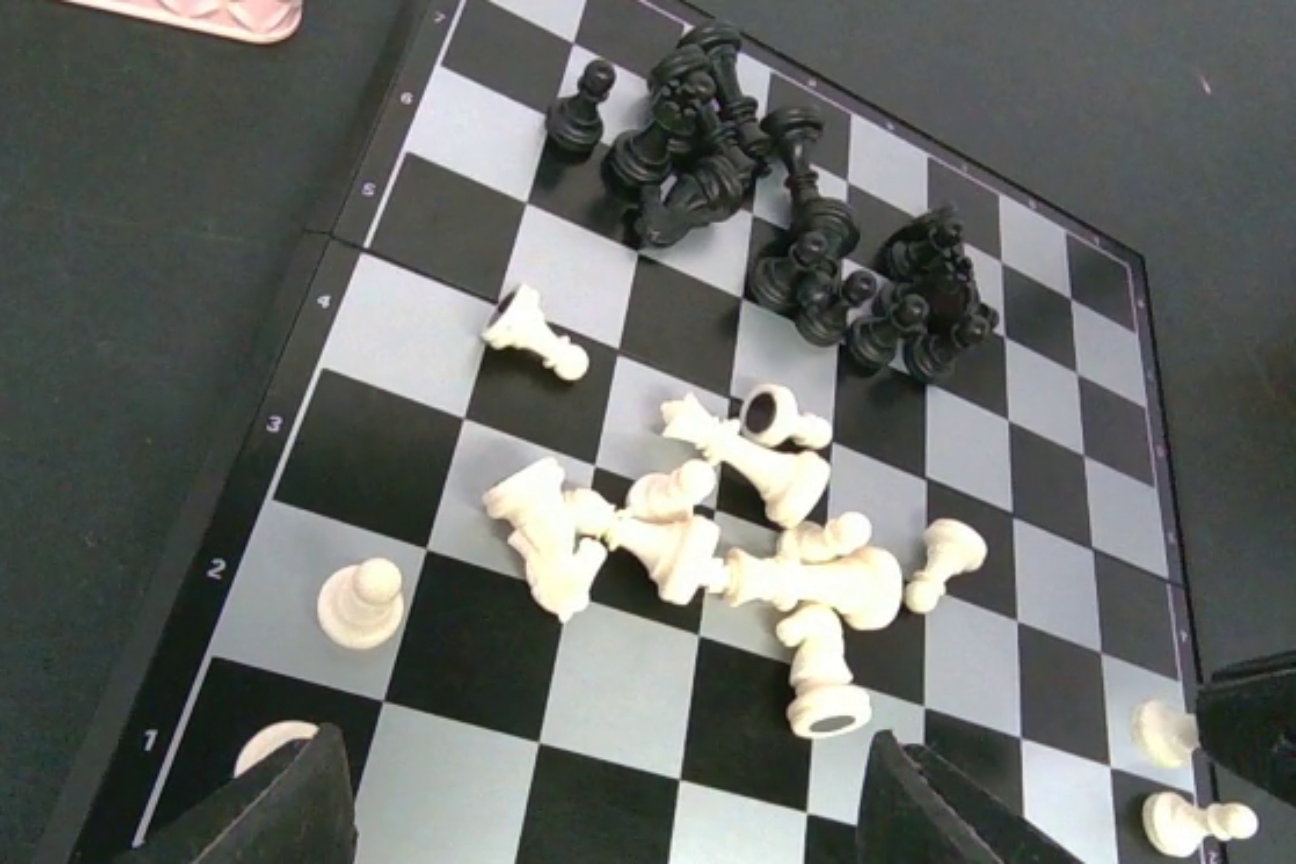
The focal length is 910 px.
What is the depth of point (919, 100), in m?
0.346
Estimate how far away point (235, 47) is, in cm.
22.9
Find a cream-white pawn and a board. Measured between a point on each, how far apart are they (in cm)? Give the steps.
Cream-white pawn: pixel (520, 327), depth ≈ 20.2 cm
Board: pixel (603, 832), depth ≈ 17.7 cm
Gap across the image ≈ 10.4 cm
Depth gap = 20.2 - 17.7 = 2.5 cm
Total distance = √(gap across the image² + depth gap²) = √(10.4² + 2.5²) = 10.7 cm
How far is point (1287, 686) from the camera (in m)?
0.178
